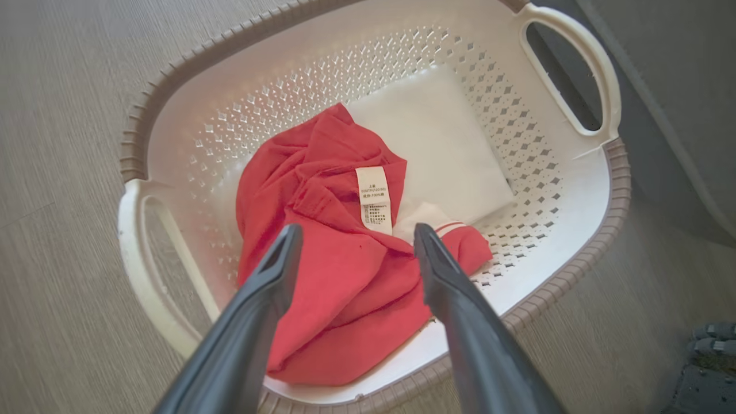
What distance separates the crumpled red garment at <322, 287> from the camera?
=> around 17.5cm
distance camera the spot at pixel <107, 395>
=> around 26.2cm
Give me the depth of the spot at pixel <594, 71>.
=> around 18.0cm
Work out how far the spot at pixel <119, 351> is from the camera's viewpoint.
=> around 27.0cm
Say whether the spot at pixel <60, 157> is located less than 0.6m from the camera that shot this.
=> yes
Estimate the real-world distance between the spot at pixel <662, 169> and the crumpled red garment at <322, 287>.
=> around 34.6cm
